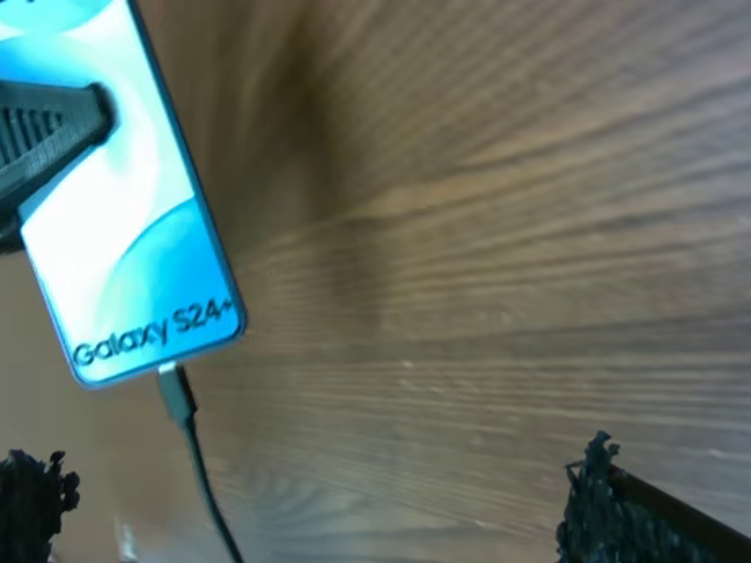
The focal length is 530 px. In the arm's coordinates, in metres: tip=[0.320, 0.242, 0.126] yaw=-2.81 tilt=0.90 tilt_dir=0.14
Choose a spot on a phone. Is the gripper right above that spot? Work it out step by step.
Phone: at (121, 241)
Where the gripper would land: (634, 326)
Error right in the picture ≈ -0.138 m
Error up in the picture ≈ 0.022 m
Picture right, in the arm's axes = (cos(yaw), sin(yaw)) = (cos(-2.81), sin(-2.81)) = (-0.946, -0.326)
Picture up, in the arm's axes = (-sin(yaw), cos(yaw)) = (0.326, -0.946)
Move = error right * picture right + error up * picture up = -0.138 * (-0.946, -0.326) + 0.022 * (0.326, -0.946) = (0.138, 0.024) m
Goal = tip + move = (0.320, 0.242) + (0.138, 0.024) = (0.458, 0.266) m
Length of the move = sqrt(0.138^2 + 0.024^2) = 0.140 m
Lined up (within 0.02 m)? 0.140 >= 0.02, so no
